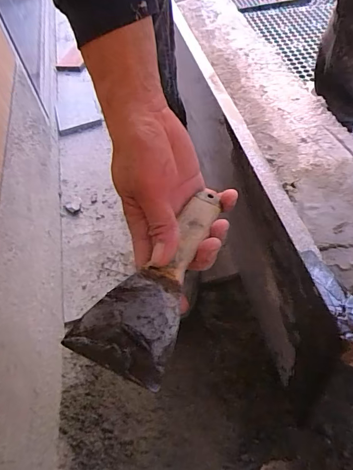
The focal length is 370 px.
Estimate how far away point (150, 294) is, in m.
0.289
